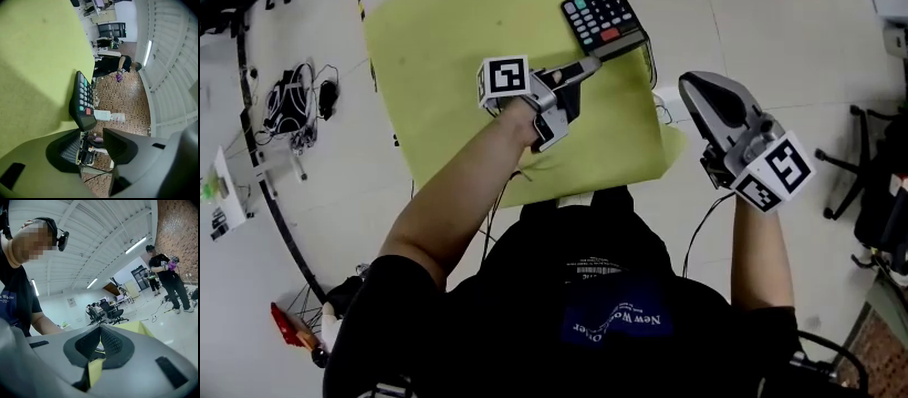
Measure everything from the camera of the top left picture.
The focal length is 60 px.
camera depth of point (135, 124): 1.88 meters.
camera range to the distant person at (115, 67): 1.28 meters.
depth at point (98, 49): 3.48 meters.
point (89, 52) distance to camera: 0.23 meters.
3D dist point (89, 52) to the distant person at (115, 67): 1.26 meters.
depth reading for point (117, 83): 2.78 meters.
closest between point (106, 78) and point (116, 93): Point (116, 93).
